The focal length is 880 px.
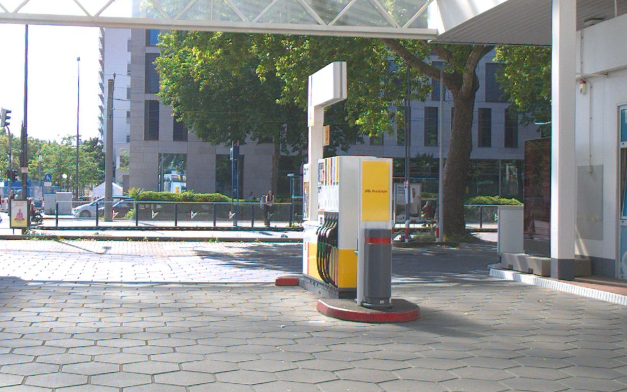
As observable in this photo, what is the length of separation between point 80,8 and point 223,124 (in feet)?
160

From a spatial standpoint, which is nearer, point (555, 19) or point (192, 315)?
point (192, 315)

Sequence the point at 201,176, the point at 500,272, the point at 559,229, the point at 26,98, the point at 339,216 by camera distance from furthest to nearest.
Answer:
the point at 201,176
the point at 26,98
the point at 500,272
the point at 559,229
the point at 339,216

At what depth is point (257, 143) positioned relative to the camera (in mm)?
64870

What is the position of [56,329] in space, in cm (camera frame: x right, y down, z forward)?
(-275, 136, 928)

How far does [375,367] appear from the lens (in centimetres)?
760

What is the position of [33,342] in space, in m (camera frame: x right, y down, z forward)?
(-2.70, 1.35, 8.36)

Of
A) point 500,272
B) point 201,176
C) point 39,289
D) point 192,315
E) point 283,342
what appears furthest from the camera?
point 201,176

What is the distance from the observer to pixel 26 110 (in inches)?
1146

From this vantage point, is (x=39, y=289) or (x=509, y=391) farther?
(x=39, y=289)

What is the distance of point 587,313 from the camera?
38.1ft

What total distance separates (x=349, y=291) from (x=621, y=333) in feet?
11.5

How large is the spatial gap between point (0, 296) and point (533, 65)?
3209 cm

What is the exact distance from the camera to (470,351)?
8489 millimetres

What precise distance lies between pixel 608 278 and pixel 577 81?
3.59m

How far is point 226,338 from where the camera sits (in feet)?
29.0

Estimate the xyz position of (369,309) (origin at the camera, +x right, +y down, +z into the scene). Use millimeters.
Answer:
(654, 1277, 10555)

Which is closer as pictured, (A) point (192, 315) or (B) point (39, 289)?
(A) point (192, 315)

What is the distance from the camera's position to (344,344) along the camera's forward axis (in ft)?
28.9

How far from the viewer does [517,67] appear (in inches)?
1408

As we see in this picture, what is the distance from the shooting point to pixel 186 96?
61666 millimetres

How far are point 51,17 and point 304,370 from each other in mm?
13597

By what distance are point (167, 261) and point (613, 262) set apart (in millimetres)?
9660
